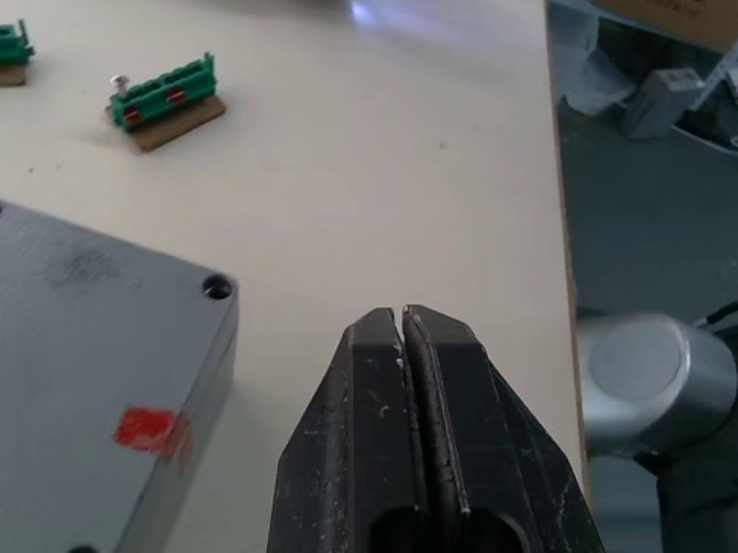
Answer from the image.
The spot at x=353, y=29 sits 31.0 cm from the camera.
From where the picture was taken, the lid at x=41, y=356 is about 12.5 cm away.
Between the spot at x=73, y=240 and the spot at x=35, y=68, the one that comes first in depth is the spot at x=73, y=240.
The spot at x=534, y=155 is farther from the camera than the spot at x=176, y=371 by 15.6 cm.
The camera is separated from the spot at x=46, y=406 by 12.0 cm.
